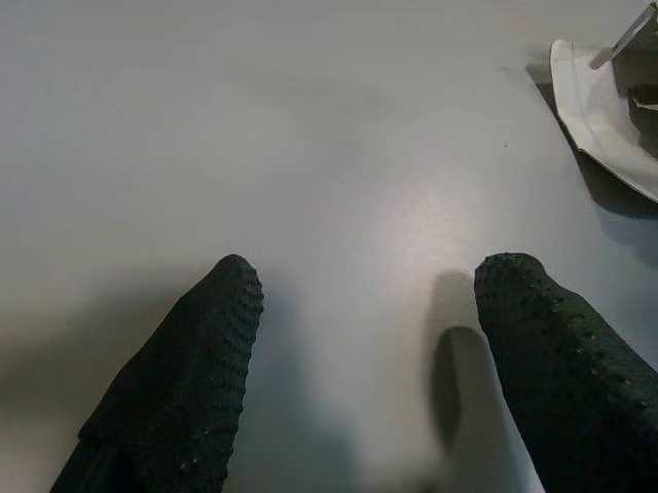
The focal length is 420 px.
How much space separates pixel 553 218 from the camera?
0.142m

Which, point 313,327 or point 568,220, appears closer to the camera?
point 313,327

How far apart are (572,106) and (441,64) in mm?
55

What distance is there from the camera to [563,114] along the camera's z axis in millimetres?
164

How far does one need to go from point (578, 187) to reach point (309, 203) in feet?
0.326

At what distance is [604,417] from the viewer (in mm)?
57

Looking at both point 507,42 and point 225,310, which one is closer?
point 225,310

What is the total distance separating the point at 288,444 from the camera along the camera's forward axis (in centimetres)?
9.2

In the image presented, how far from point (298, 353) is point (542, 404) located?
55mm

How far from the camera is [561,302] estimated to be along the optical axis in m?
0.070

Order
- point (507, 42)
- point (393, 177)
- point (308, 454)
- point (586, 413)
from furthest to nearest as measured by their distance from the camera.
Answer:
point (507, 42) → point (393, 177) → point (308, 454) → point (586, 413)

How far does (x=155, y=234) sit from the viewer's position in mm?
117

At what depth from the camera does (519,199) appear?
144 millimetres

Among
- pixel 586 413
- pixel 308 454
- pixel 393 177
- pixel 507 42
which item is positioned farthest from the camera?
pixel 507 42

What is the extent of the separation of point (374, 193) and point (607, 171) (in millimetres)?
95

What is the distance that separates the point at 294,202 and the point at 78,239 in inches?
2.40

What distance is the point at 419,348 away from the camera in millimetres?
107

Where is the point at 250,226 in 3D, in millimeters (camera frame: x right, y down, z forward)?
(-25, -6, 122)

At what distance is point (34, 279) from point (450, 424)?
0.359ft

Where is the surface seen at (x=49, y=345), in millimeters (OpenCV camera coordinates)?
(-67, 23, 97)

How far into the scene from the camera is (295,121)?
0.489ft

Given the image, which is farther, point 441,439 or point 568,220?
point 568,220

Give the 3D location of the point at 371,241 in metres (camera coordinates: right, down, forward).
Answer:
(0.011, -0.001, 0.125)
